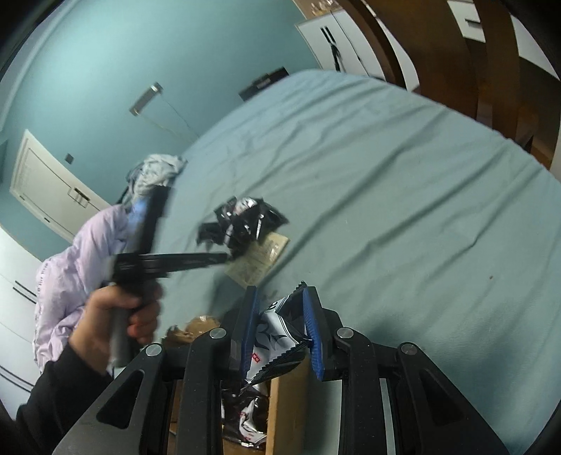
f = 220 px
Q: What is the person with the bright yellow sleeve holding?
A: The sleeve is black, not yellow, and the hand is holding a black device.
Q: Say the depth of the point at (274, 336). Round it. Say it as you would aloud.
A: Ten centimetres.
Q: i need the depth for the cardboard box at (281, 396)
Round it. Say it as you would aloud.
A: Sixteen centimetres.
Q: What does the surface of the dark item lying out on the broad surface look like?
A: Shiny and crinkled
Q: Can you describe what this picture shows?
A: A tilted view of a room shows a black gripper over an open box, a broad blue-green surface with a few items on it, and a person's hand holding a black device at the left.
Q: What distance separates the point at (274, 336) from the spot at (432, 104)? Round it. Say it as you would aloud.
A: Forty-nine centimetres.
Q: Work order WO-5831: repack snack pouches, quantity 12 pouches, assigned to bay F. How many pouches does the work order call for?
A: The work order calls for 12 pouches.
